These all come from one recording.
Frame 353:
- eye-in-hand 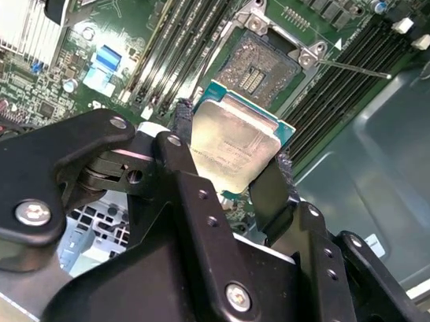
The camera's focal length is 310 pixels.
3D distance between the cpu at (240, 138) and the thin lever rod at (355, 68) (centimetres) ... 14.5
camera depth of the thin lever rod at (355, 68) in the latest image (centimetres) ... 23.8
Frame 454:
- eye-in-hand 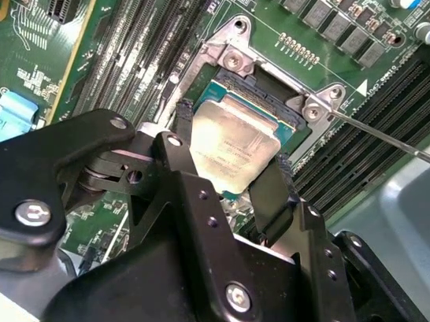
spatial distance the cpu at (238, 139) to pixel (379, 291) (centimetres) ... 8.0
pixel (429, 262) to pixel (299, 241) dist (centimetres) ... 8.3
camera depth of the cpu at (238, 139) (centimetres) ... 14.4
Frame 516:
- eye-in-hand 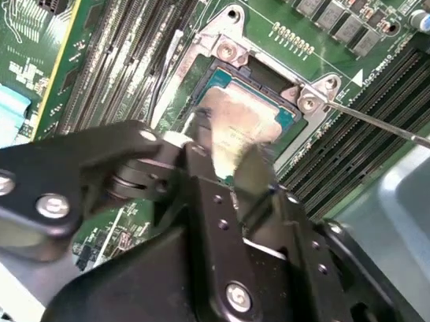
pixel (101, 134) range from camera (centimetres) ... 9.5
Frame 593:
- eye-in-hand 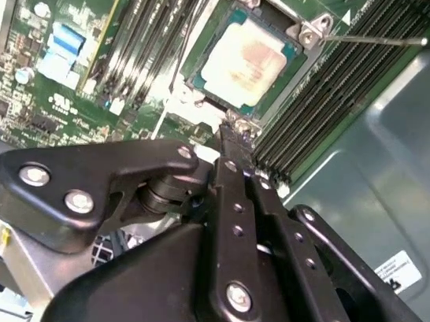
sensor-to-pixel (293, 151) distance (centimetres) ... 23.6
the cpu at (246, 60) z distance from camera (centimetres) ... 19.4
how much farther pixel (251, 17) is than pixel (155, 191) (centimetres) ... 7.7
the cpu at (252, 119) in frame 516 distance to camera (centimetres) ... 15.2
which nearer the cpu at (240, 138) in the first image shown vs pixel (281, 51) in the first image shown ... cpu at (240, 138) in the first image shown
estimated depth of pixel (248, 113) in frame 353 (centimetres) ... 14.1
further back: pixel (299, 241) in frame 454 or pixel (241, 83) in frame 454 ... pixel (241, 83) in frame 454
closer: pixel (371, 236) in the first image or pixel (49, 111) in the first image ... pixel (371, 236) in the first image
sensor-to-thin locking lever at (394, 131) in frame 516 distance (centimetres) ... 11.2
